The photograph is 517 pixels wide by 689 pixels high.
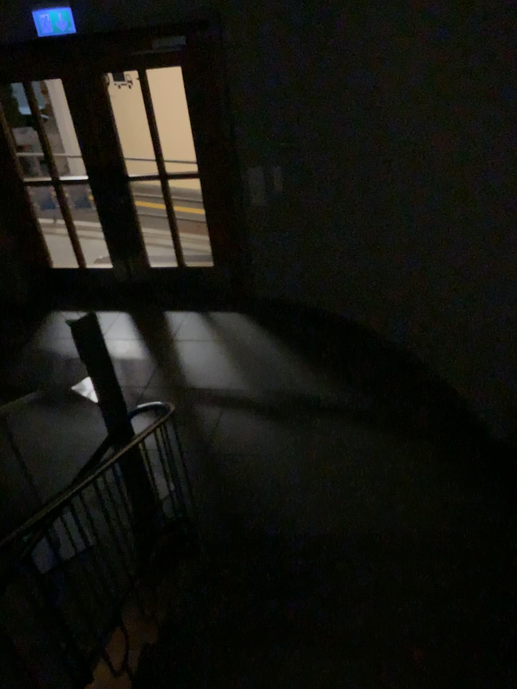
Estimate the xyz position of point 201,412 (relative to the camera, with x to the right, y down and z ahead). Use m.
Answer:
(-0.41, 0.55, 4.26)

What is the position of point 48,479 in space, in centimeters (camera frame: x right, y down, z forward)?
(-140, 95, 387)

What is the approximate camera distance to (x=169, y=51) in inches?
180

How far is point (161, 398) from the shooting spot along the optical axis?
439cm

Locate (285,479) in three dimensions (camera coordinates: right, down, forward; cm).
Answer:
(18, 89, 363)

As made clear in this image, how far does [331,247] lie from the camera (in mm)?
4785

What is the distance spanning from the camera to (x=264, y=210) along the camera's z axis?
5.00 meters

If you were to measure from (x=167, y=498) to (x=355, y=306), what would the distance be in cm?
231

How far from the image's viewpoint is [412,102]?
352 cm

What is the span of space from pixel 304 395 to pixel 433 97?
2161 millimetres

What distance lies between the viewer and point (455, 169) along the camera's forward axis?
3.38m

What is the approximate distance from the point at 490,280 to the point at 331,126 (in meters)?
1.65

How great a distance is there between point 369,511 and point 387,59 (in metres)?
2.73

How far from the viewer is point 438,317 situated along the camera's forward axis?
3975mm

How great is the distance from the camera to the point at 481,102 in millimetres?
3023

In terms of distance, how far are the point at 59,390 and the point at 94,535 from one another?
2.45 meters

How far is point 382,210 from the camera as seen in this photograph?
13.6ft
